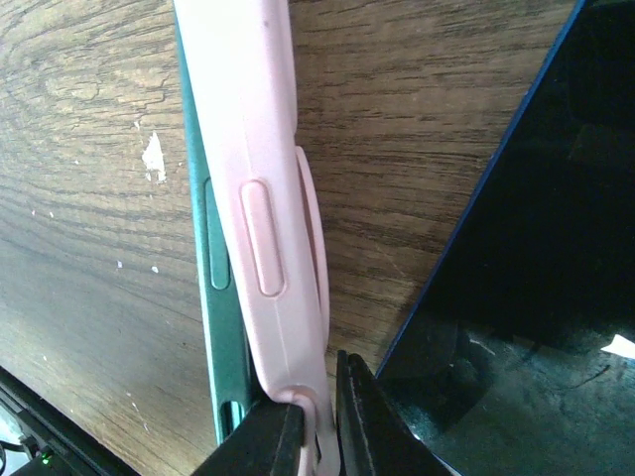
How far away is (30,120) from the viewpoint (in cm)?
21.2

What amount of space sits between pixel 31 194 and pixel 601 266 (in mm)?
294

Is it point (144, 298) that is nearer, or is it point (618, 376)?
point (618, 376)

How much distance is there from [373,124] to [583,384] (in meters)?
0.08

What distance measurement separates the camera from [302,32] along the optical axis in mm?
107

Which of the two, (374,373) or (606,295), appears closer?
(606,295)

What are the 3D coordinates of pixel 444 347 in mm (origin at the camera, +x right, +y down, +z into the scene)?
(35, 30, 107)

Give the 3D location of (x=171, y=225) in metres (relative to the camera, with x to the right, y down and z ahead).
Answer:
(-0.064, -0.005, 0.171)

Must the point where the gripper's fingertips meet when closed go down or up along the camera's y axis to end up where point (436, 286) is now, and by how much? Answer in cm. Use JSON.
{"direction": "up", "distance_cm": 2.2}

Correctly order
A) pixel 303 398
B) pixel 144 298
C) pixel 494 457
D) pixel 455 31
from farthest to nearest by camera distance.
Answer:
pixel 144 298 > pixel 494 457 > pixel 455 31 > pixel 303 398

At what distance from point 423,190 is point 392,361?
5.3 cm

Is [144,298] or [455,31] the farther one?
[144,298]

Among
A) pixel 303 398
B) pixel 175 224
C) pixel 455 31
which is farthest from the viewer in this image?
pixel 175 224

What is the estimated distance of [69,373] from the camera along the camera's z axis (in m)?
0.32

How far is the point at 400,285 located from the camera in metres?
0.12

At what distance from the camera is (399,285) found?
4.59 inches

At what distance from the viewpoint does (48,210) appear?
0.24 metres

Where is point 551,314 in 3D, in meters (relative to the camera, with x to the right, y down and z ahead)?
(0.054, 0.018, 0.088)

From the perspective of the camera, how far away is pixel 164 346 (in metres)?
0.21

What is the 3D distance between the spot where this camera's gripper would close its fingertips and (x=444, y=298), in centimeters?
3.8

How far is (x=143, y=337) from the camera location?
0.731 feet

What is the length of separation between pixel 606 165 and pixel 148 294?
0.20 meters

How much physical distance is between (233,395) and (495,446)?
3.17 inches

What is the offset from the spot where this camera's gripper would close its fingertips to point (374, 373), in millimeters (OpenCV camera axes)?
(19, 12, 38)

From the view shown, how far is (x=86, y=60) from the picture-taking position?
0.17 metres

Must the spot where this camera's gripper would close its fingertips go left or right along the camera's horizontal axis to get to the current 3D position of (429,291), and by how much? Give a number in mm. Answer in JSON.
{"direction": "right", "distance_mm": 29}
